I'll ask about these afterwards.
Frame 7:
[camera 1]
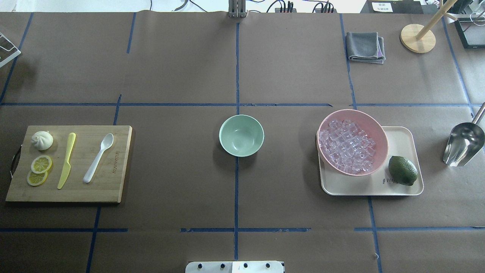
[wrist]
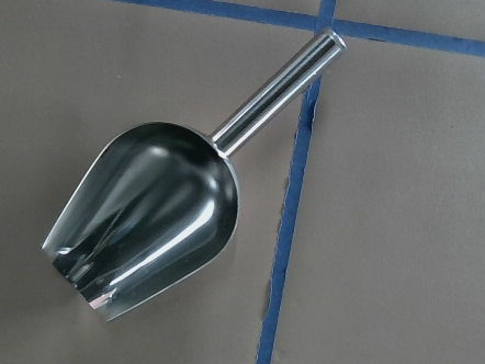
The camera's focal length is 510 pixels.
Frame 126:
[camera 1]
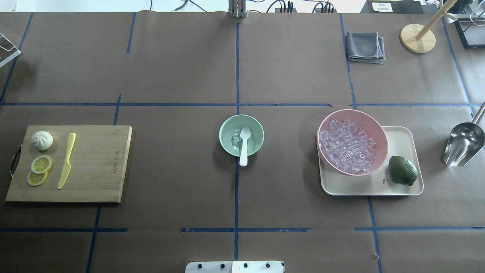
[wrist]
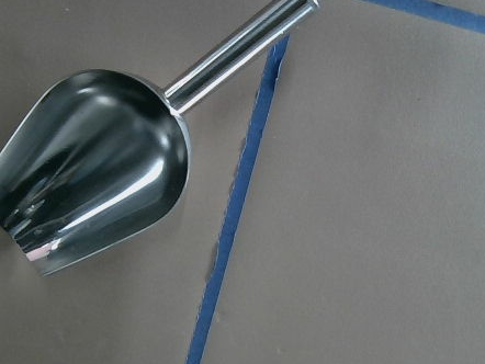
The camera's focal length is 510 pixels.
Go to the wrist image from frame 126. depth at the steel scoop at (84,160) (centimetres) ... 30.4
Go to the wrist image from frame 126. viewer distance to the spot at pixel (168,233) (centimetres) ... 33.8
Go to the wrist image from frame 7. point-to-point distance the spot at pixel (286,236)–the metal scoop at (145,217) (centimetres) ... 9.6
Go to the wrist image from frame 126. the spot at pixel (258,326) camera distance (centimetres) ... 34.8
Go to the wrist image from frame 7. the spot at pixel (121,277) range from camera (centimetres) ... 33.7
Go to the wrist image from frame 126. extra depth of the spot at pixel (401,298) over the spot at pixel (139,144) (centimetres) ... 5.1
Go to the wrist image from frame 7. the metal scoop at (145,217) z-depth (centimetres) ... 32.8
